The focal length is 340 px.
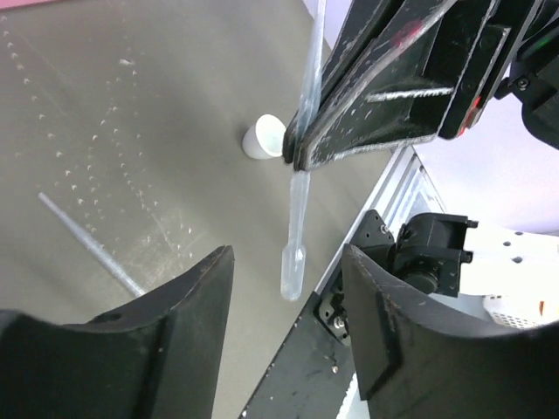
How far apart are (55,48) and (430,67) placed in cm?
28.6

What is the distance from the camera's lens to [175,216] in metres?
0.314

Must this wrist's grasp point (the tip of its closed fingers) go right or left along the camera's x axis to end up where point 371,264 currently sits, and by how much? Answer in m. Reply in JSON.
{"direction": "right", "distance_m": 0.029}

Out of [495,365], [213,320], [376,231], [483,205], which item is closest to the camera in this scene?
[495,365]

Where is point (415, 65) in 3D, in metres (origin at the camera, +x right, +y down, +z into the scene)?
(0.056, -0.062, 0.145)

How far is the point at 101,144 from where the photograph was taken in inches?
11.12

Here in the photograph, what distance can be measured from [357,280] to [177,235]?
226mm

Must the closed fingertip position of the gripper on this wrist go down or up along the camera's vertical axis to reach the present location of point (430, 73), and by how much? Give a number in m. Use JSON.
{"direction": "up", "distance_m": 0.080}

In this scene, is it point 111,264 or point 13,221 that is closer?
point 13,221

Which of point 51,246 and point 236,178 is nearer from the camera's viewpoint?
point 51,246

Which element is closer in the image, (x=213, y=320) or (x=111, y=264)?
(x=213, y=320)

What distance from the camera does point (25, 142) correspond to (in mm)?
247

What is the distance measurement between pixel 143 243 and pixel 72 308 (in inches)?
2.79

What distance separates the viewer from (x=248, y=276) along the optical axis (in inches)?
13.96

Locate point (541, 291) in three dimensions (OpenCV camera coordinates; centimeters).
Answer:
(23.9, 7.6, 31.3)

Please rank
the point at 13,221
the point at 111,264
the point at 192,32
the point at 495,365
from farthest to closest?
the point at 192,32 → the point at 111,264 → the point at 13,221 → the point at 495,365

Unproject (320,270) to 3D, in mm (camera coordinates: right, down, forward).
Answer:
(46, 75, 427)

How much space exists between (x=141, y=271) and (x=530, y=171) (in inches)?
25.11

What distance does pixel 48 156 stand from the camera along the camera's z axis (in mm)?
255

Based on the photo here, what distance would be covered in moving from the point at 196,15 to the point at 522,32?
338 mm

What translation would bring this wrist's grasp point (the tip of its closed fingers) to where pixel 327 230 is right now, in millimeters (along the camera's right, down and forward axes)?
(57, 8, 303)

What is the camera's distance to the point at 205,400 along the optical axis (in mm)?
109

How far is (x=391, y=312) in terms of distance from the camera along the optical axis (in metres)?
0.082

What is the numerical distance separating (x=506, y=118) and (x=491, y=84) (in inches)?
19.41

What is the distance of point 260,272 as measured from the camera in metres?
0.366

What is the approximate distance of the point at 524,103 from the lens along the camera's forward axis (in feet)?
0.676

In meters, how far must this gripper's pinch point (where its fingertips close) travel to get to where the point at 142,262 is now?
0.184
